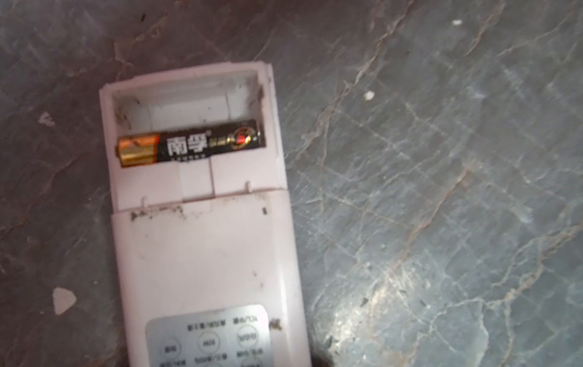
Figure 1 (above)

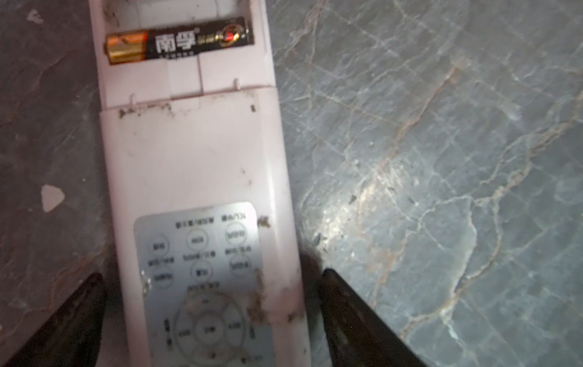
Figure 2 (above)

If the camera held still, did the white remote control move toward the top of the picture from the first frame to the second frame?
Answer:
Yes
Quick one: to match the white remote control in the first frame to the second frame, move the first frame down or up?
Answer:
Up
